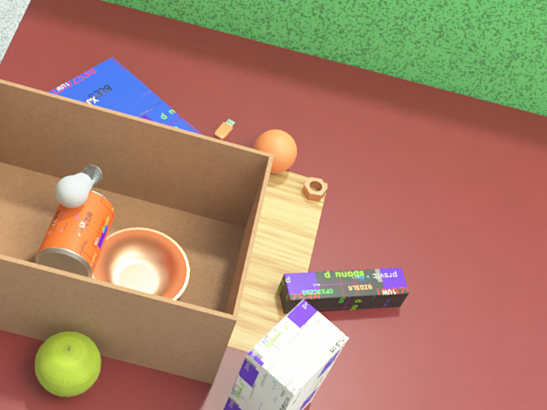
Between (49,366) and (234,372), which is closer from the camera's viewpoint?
(49,366)

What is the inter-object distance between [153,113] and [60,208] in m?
0.288

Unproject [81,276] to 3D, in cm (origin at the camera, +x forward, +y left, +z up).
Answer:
(101.6, 21.8, -8.1)

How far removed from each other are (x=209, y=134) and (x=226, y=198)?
0.180 metres

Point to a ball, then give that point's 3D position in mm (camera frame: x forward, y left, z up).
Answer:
(278, 147), at (1340, -7, 86)

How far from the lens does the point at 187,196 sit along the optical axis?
127.8 centimetres

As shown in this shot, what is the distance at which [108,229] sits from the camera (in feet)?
3.876

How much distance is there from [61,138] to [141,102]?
0.207 meters

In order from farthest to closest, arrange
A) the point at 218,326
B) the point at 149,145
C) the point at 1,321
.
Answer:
1. the point at 149,145
2. the point at 1,321
3. the point at 218,326

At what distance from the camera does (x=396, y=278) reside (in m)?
1.272

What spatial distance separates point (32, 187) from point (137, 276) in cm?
20.6

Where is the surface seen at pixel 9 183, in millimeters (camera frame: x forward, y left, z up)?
(1270, 376, 30)

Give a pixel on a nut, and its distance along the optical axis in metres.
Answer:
[315, 185], 1.385 metres

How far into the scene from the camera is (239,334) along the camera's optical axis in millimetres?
1210

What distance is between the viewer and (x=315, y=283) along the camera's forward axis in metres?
1.237

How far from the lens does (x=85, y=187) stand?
113.5cm

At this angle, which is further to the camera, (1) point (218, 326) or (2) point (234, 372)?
(2) point (234, 372)

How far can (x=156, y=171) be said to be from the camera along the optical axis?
1247 millimetres

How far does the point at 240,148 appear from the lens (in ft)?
3.872

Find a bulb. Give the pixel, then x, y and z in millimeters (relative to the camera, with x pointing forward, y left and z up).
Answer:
(77, 187), at (1126, 247, 22)

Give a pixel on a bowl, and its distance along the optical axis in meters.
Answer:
(143,262), 1.236 meters
